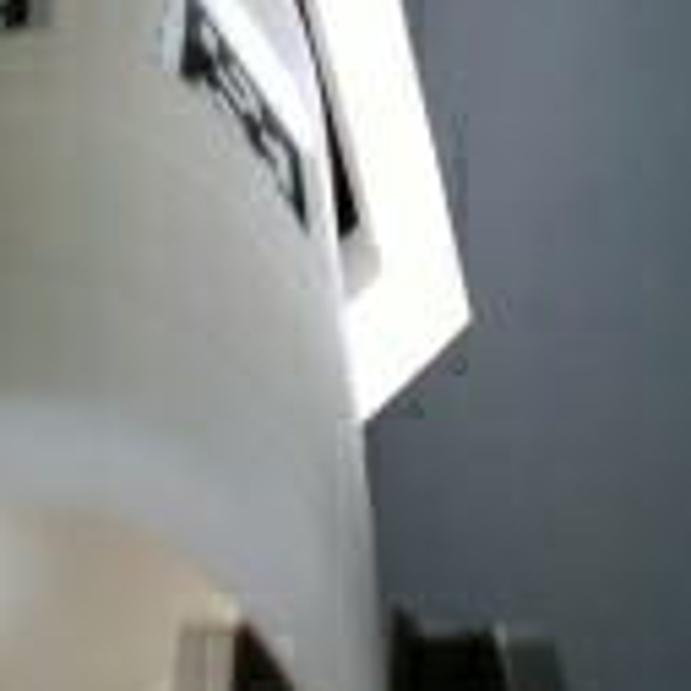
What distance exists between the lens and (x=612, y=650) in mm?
316

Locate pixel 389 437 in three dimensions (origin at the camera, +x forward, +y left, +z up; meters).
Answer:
(0.280, -0.014, -0.017)

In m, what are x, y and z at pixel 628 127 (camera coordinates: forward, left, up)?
(0.280, -0.091, 0.040)

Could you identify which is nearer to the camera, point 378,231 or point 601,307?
point 378,231

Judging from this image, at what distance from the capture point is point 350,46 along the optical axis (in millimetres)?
221

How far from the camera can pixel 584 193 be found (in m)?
0.281

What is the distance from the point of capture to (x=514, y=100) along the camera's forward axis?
10.61 inches

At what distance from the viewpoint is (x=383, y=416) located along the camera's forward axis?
278 mm

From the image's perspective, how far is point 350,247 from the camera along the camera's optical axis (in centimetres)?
25.5

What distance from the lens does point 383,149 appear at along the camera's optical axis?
229 mm

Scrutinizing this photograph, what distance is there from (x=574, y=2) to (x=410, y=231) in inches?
2.99

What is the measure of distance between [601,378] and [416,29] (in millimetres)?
95

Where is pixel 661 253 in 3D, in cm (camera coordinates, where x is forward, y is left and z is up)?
(29.1, -10.5, 1.8)

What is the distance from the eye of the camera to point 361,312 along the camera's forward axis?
23.6cm

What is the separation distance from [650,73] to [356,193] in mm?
106

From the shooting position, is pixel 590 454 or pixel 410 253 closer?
pixel 410 253

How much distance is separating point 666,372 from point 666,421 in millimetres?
10

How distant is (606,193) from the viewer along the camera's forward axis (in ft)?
0.928

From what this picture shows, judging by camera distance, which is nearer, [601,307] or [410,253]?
[410,253]

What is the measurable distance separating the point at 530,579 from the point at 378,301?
0.326 ft

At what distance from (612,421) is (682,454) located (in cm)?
2.9
